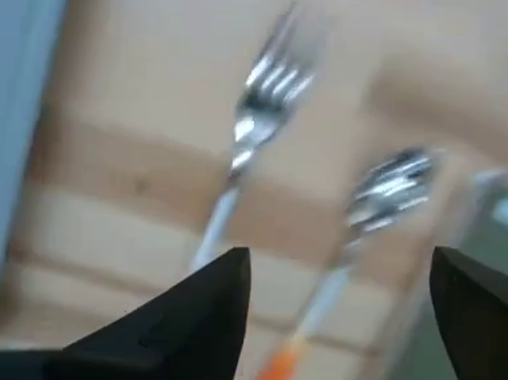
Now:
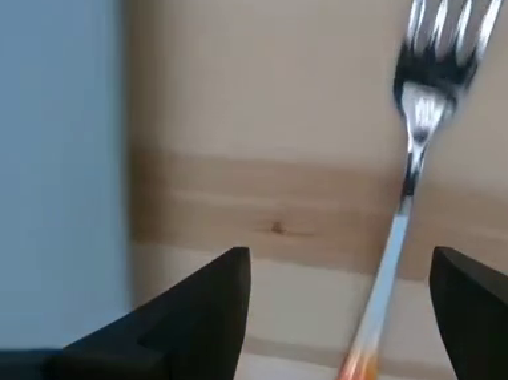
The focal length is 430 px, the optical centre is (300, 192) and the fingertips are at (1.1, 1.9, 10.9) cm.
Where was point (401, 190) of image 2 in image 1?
[228, 177]
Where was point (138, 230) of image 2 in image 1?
[31, 175]
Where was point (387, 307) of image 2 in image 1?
[206, 260]
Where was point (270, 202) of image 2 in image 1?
[137, 169]
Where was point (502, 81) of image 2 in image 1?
[305, 121]
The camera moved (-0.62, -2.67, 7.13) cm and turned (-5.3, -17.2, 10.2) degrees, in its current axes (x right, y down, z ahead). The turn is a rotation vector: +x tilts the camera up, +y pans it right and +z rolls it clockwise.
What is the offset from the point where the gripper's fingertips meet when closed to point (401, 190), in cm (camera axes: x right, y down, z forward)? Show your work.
Match in image 1: (228, 177)
Lens distortion: small
Without the rotation = (228, 177) rotated by (5.3, 17.2, -10.2) degrees = (352, 139)
Disparity in y = 139 - 190 = -51 px
Pixels from centre = 139 - 192 = -53 px
Depth = (focal length × move down - pixels from centre × move ahead) / disparity = (430 × (-2.67) - (-53) × 7.13) / (-51) = (-1148.1 - (-377.89)) / (-51) = -770.21 / (-51) = 15.1 cm
Right of the camera = (x - centre x) × depth / focal length = (401 - 300) × 15.1 / 430 = 3.5 cm
Down from the camera = (y - centre y) × depth / focal length = (190 - 192) × 15.1 / 430 = -0.1 cm
From the fingertips = (right, down, depth) - fingertips = (3.5, -0.1, 15.1) - (1.1, 1.9, 10.9) = (2.4, -2.0, 4.2) cm
Would closing now pinch that exact spot? no
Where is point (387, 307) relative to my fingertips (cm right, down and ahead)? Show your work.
Match in image 1: (206, 260)
Lens distortion: small
Without the rotation = (206, 260) rotated by (5.3, 17.2, -10.2) degrees = (346, 223)
Disparity in y = 223 - 307 = -84 px
Pixels from centre = 223 - 192 = 31 px
Depth = (focal length × move down - pixels from centre × move ahead) / disparity = (430 × (-2.67) - 31 × 7.13) / (-84) = (-1148.1 - 221.03) / (-84) = -1369.13 / (-84) = 16.3 cm
Right of the camera = (x - centre x) × depth / focal length = (387 - 300) × 16.3 / 430 = 3.3 cm
Down from the camera = (y - centre y) × depth / focal length = (307 - 192) × 16.3 / 430 = 4.4 cm
From the fingertips = (right, down, depth) - fingertips = (3.3, 4.4, 16.3) - (1.1, 1.9, 10.9) = (2.2, 2.5, 5.4) cm
Would closing now pinch that exact spot? no
